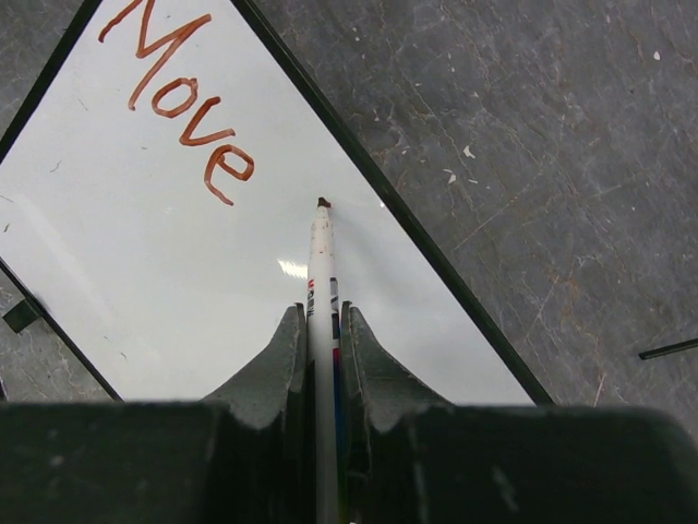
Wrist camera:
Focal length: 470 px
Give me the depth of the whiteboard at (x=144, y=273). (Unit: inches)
9.0

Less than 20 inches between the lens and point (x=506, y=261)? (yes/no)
Yes

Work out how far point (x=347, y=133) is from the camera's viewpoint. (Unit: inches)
6.9

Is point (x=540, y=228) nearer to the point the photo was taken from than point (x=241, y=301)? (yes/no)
No

